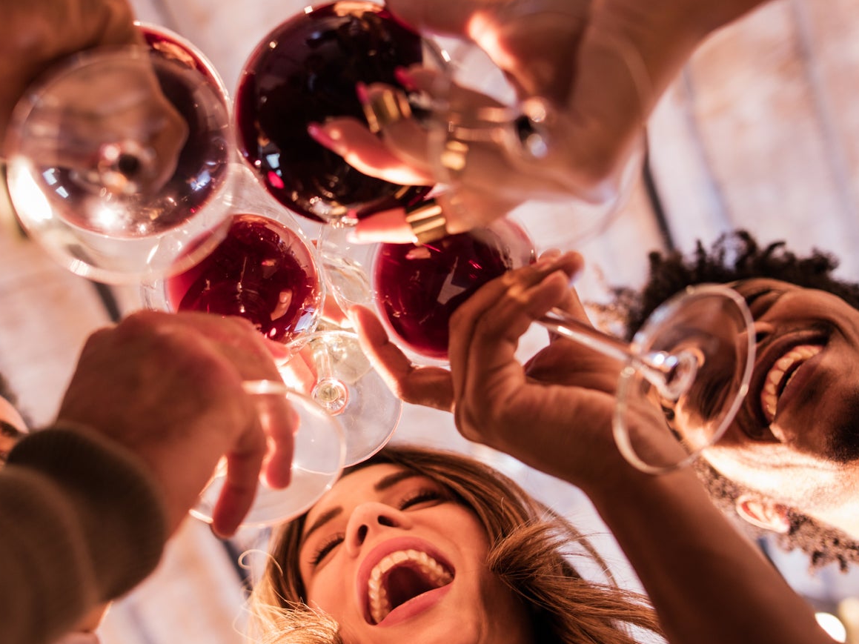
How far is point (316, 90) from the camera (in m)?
0.523
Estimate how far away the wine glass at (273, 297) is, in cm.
56.5
